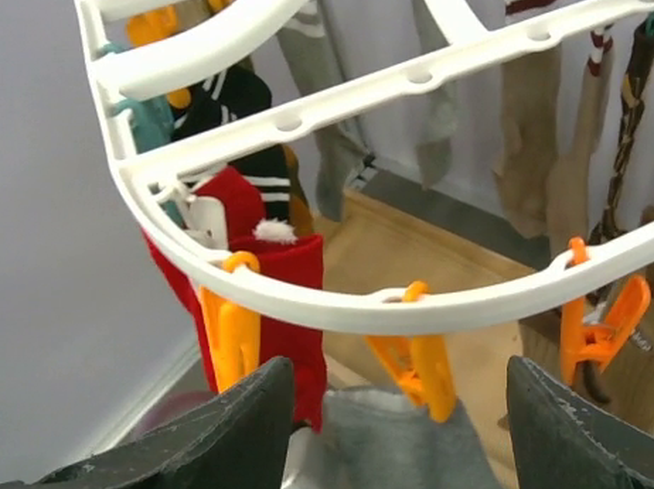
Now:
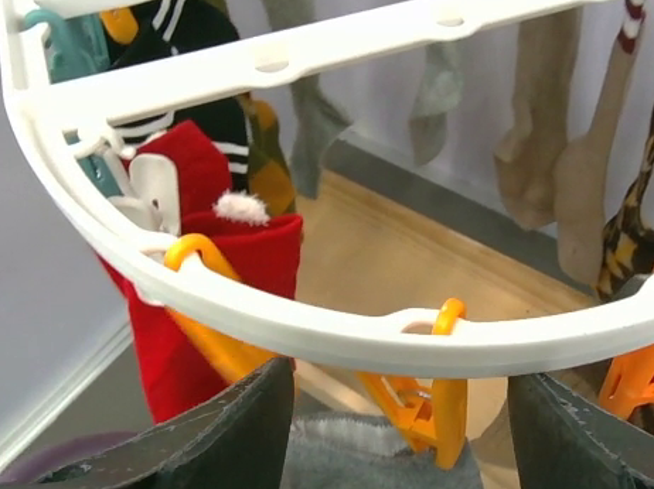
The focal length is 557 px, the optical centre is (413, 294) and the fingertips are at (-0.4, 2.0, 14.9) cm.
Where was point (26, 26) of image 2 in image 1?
[117, 111]
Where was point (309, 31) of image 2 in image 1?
[316, 98]
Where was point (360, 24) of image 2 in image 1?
[352, 88]
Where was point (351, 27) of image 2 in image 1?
[346, 91]
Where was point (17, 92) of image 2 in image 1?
[117, 162]
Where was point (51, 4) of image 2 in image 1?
[131, 91]
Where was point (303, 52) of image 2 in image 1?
[312, 113]
